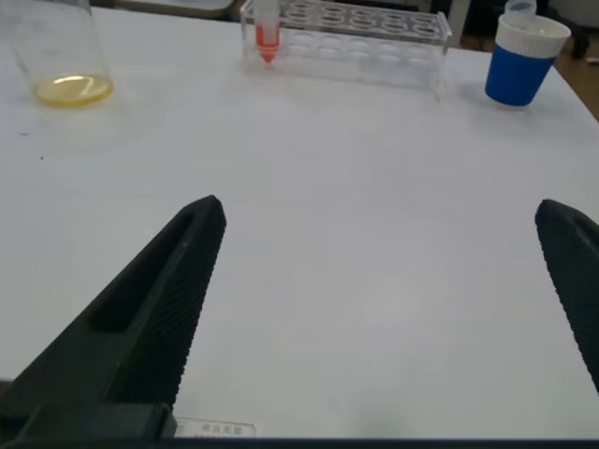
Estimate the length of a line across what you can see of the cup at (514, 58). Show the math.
Physical size ≈ 6.5 cm
Opposite edges: (493, 54), (549, 66)
Apparent size = √((549 − 493)² + (66 − 54)²) = 57 px
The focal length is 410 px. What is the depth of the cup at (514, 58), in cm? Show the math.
Depth = focal length × physical size / apparent size = 410 × 6.5 / 57 = 46.8 cm
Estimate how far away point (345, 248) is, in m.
0.31
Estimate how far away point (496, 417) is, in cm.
22.6
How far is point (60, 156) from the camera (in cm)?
35.4
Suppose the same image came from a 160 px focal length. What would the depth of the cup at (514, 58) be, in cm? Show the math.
Depth = focal length × physical size / apparent size = 160 × 6.5 / 57 = 18.2 cm
